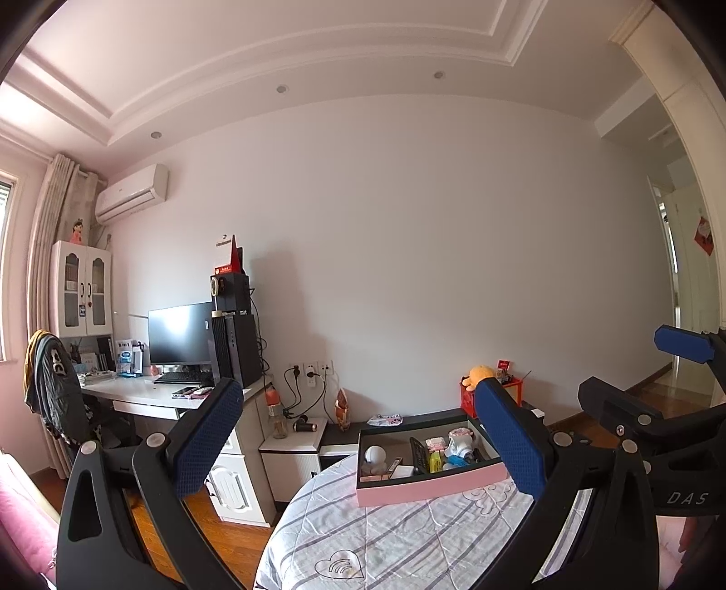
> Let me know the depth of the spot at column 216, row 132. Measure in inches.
67.7 in or so.
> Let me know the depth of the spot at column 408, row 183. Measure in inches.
64.4 in or so.
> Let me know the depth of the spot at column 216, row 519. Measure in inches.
39.9 in or so.
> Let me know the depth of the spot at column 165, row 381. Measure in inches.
53.5 in or so.
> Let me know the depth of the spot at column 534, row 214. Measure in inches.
63.0 in or so.
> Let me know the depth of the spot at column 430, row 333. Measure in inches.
61.8 in or so.
